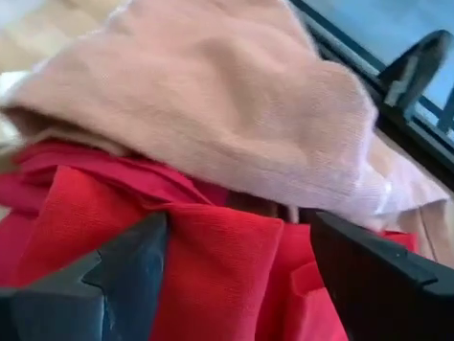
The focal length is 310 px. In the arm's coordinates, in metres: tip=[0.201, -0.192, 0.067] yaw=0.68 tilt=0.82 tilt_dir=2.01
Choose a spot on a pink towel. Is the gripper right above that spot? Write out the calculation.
Pink towel: at (201, 82)
Where the gripper would land: (241, 222)
Offset right in the picture ≈ -0.014 m
Offset up in the picture ≈ 0.064 m
Picture right, in the arm's axes = (cos(yaw), sin(yaw)) = (cos(0.68), sin(0.68)) = (0.778, 0.629)
Picture up, in the arm's axes = (-sin(yaw), cos(yaw)) = (-0.629, 0.778)
Move = offset right × picture right + offset up × picture up = -0.014 × (0.778, 0.629) + 0.064 × (-0.629, 0.778) = (-0.051, 0.041) m
Target = tip + move = (0.201, -0.192) + (-0.051, 0.041) = (0.150, -0.151) m
Distance to move = √((-0.051)² + 0.041²) = 0.065 m
Lined up (within 0.02 m)? 0.065 ≥ 0.02, so no
